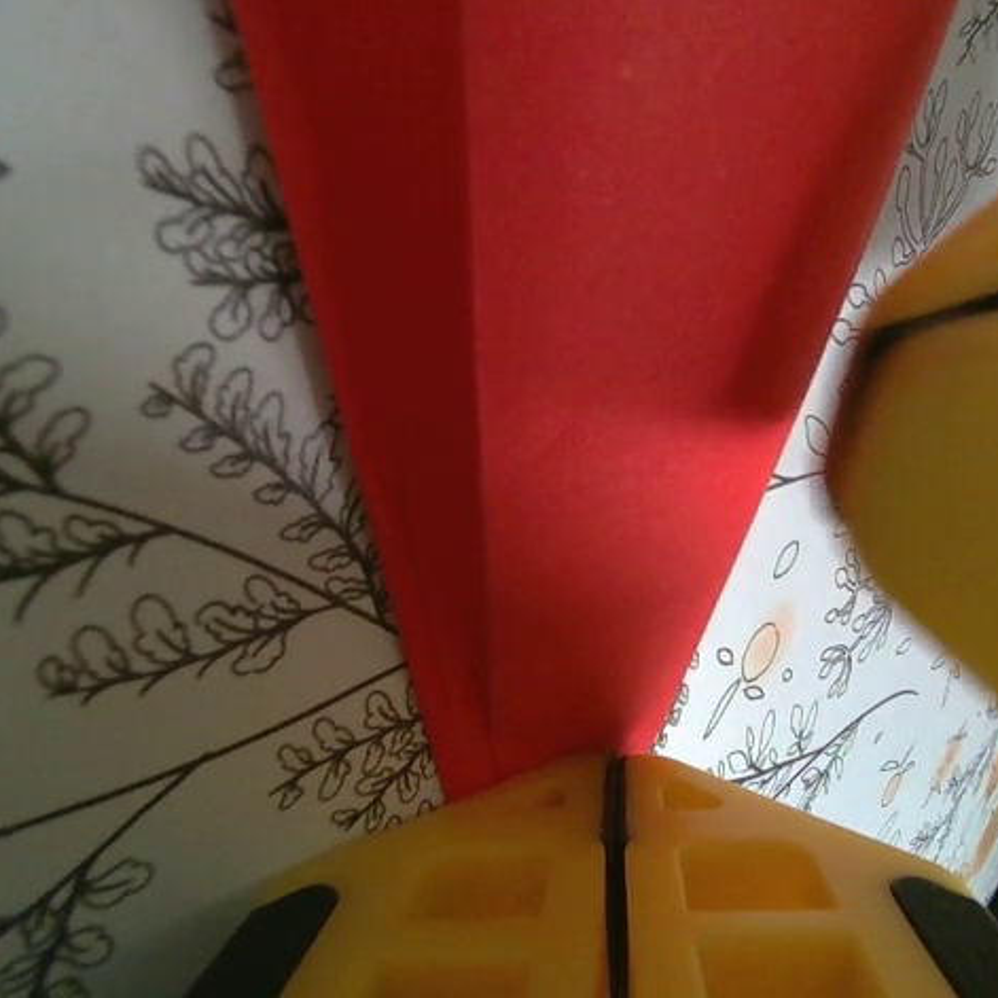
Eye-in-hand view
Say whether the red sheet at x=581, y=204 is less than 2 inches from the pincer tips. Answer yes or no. no
